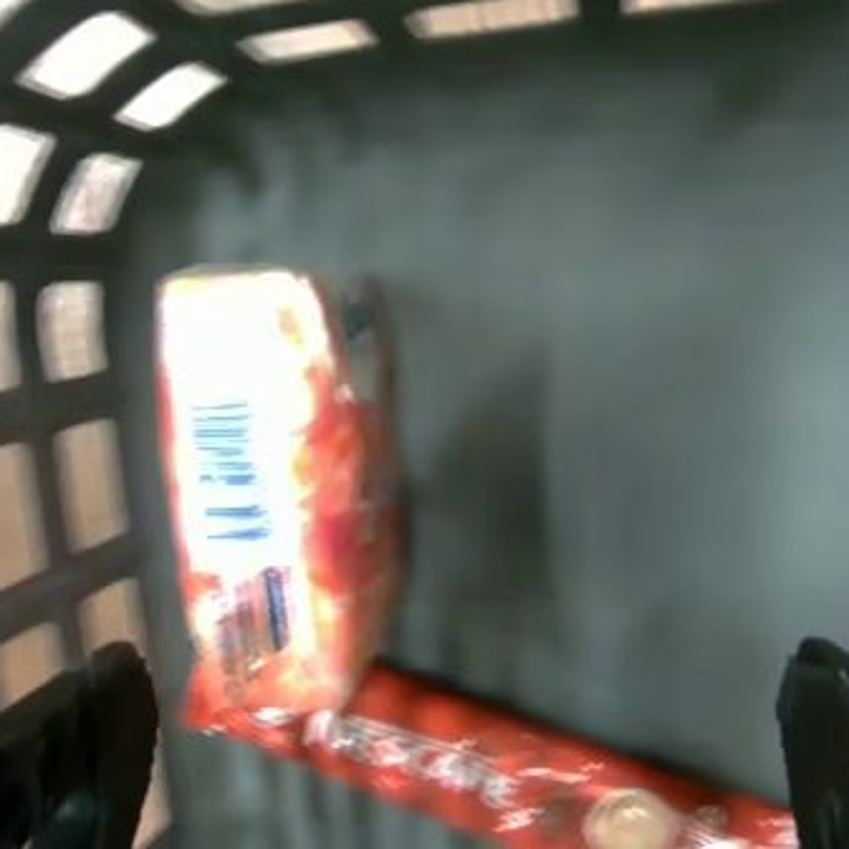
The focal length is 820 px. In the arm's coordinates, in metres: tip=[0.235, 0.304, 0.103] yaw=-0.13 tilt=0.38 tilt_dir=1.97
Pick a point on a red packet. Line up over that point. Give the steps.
Red packet: pixel (456, 759)
Where the gripper would land: (545, 502)
Offset right in the picture ≈ -0.018 m
Offset up in the picture ≈ -0.056 m
Picture right, in the arm's axes = (cos(yaw), sin(yaw)) = (cos(-0.13), sin(-0.13)) = (0.992, -0.130)
Picture up, in the arm's axes = (-sin(yaw), cos(yaw)) = (0.130, 0.992)
Move = offset right * picture right + offset up * picture up = -0.018 * (0.992, -0.130) + (-0.056) * (0.130, 0.992) = (-0.025, -0.053) m
Target = tip + move = (0.235, 0.304) + (-0.025, -0.053) = (0.210, 0.251) m
Length of the move = sqrt((-0.025)^2 + (-0.053)^2) = 0.059 m
Lined up before moving (within 0.02 m)? 0.059 >= 0.02, so no
